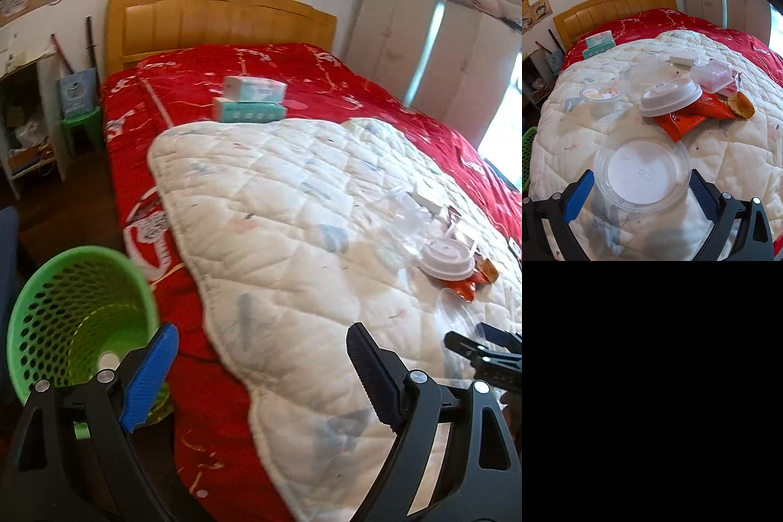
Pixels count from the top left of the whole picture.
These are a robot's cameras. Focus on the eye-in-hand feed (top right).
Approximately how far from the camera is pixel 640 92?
221mm

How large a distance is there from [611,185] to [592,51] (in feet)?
1.85

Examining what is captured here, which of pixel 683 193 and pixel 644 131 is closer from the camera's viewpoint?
pixel 683 193

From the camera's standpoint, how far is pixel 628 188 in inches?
4.36

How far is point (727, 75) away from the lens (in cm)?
16.6

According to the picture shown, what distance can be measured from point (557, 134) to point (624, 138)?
11.8cm

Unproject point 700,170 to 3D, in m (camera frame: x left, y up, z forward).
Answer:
(-0.052, -0.041, 0.119)

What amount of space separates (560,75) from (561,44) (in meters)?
1.39

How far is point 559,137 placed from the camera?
154 millimetres

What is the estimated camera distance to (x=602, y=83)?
24.6cm

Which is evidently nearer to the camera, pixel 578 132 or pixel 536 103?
pixel 578 132

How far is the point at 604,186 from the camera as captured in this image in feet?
0.36

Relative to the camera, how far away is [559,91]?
0.25 meters

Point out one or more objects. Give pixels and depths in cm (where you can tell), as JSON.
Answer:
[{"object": "clear dome lid", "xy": [648, 72]}, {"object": "clear box", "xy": [713, 77]}, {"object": "cookie", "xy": [741, 105], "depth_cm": 13.7}, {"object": "clear round plastic lid", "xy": [641, 170]}, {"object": "white cup lid", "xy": [670, 97], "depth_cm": 13.7}, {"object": "orange snack wrapper", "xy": [692, 114], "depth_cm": 14.0}]

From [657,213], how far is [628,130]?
0.356 feet

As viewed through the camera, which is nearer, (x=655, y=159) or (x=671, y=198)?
(x=671, y=198)

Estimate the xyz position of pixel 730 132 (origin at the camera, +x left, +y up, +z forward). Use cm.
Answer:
(-9.9, -0.1, 13.3)

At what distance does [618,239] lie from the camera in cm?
7.8
